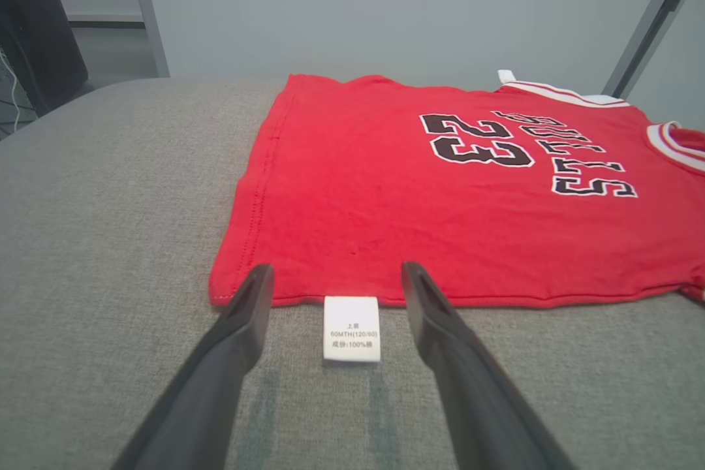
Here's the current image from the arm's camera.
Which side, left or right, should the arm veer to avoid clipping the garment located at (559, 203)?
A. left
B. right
A.
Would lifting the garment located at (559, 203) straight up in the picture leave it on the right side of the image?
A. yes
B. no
A.
